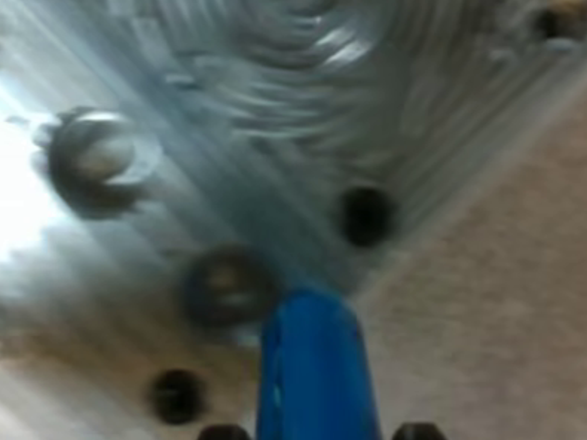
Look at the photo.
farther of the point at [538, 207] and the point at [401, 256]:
The point at [538, 207].
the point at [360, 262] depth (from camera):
156 mm.
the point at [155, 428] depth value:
156 mm.
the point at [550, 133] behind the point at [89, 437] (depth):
65 mm.
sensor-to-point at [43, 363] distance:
150 mm.
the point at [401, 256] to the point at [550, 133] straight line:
79 mm.
